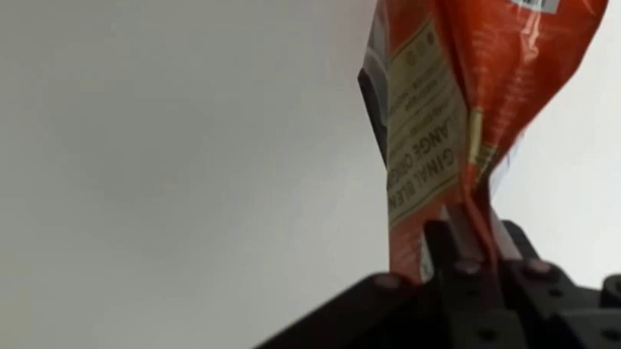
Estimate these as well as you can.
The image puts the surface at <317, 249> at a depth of 0.369 m.
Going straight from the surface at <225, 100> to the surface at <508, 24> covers 0.195 m.
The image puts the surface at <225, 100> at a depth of 0.311 m.
